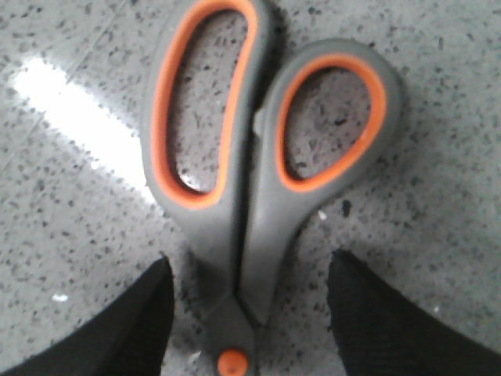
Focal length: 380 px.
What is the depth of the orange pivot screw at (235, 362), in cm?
12.7
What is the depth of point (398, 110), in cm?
11.8
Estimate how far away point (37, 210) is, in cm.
13.2
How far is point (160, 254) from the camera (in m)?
0.133
